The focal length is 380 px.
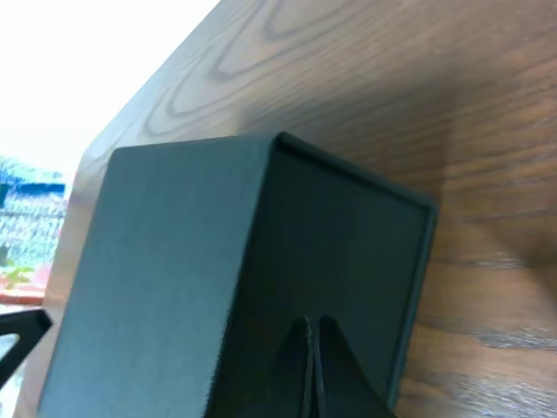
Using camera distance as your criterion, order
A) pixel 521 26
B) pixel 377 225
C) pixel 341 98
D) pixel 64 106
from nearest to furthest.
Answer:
pixel 377 225
pixel 521 26
pixel 341 98
pixel 64 106

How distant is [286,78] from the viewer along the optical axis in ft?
0.880

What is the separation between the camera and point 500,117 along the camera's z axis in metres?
0.136

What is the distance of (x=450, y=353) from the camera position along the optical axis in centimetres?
13.0

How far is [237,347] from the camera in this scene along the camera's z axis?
9.1 cm

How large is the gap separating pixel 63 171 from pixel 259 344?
4.076 ft

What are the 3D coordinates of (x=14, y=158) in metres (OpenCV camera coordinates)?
(-0.732, -0.141, 1.102)

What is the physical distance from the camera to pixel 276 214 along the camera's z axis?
0.311 feet

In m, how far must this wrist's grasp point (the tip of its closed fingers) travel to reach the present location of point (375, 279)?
0.033

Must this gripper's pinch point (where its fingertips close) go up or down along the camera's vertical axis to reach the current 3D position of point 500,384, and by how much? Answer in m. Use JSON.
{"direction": "down", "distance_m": 0.022}

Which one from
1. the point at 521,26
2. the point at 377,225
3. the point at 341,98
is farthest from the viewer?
the point at 341,98

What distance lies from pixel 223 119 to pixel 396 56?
0.610ft

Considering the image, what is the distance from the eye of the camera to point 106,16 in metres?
0.521

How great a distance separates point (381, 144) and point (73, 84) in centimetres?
77.2

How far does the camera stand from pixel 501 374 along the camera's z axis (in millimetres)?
116

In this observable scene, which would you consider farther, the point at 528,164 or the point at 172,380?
the point at 528,164

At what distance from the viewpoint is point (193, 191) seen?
120 millimetres

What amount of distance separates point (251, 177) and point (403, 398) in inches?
4.25

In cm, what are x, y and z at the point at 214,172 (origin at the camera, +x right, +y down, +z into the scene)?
(-1.9, -1.1, 11.3)

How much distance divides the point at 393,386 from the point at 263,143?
0.344 feet

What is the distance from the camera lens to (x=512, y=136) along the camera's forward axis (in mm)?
130

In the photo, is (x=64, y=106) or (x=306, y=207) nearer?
(x=306, y=207)

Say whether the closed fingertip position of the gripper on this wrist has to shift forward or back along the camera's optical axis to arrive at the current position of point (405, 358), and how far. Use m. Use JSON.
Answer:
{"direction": "forward", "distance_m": 0.047}

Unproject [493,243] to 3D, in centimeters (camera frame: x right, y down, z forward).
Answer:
(7.6, 1.2, 12.8)

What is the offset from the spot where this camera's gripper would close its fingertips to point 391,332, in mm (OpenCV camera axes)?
(32, 9, 34)

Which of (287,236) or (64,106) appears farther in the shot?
(64,106)

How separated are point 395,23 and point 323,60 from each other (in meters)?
0.055
